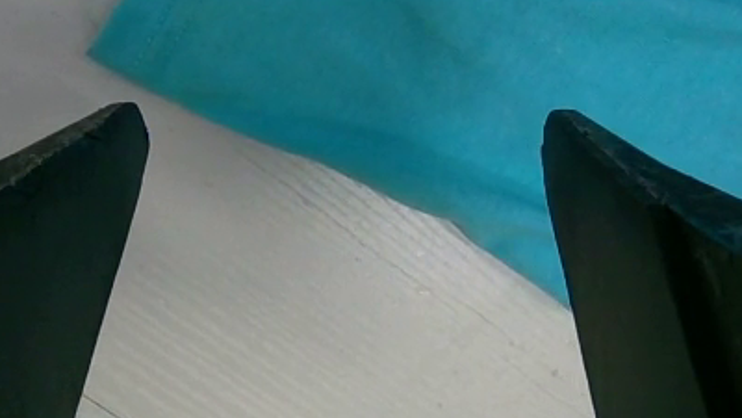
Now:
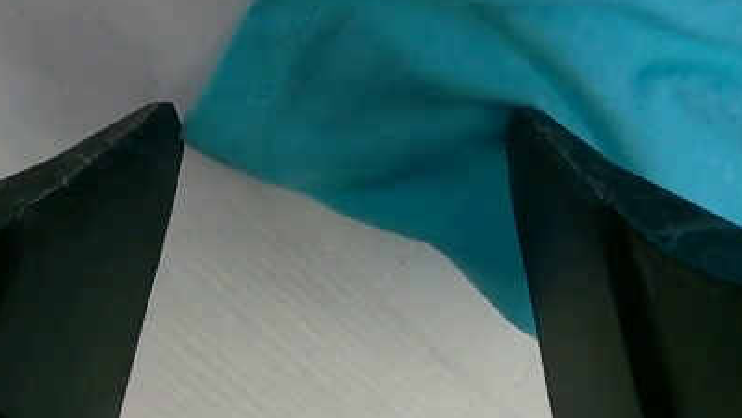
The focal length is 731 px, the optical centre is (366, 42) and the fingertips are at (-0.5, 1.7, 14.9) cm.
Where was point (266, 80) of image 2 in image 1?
[166, 7]
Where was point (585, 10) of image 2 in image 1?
out of view
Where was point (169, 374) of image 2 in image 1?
[149, 310]
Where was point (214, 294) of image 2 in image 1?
[157, 213]
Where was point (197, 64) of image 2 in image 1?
out of view
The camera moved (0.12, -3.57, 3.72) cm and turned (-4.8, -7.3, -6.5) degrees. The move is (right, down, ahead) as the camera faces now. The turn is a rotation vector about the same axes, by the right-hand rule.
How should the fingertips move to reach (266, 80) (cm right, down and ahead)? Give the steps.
Same point in image 1: (166, 7)
Lens distortion: small
Without the rotation = (166, 7) rotated by (4.8, 7.3, 6.5) degrees = (270, -70)
Parallax in y = -70 - 80 = -150 px
Pixels from centre = -70 - 42 = -112 px
Depth = (focal length * move down - pixels from centre * move ahead) / parallax = (731 * (-3.57) - (-112) * 3.72) / (-150) = (-2609.67 - (-416.64)) / (-150) = -2193.03 / (-150) = 14.6 cm
Right of the camera = (x - centre x) * depth / focal length = (266 - 366) * 14.6 / 731 = -2.0 cm
Down from the camera = (y - centre y) * depth / focal length = (80 - 42) * 14.6 / 731 = 0.8 cm
From the fingertips = (right, down, depth) - fingertips = (-2.0, 0.8, 14.6) - (-0.5, 1.7, 14.9) = (-1.5, -0.9, -0.3) cm
Between the fingers? yes
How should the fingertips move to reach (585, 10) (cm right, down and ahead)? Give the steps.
Same point in image 1: out of view, so can't triangulate
Depth by eye ~ 14.1 cm
Right of the camera = (x - centre x) * depth / focal length = (585 - 366) * 14.1 / 731 = 4.2 cm
Down from the camera = (y - centre y) * depth / focal length = (10 - 42) * 14.1 / 731 = -0.6 cm
From the fingertips = (right, down, depth) - fingertips = (4.2, -0.6, 14.1) - (-0.5, 1.7, 14.9) = (4.7, -2.3, -0.8) cm
Between the fingers? no
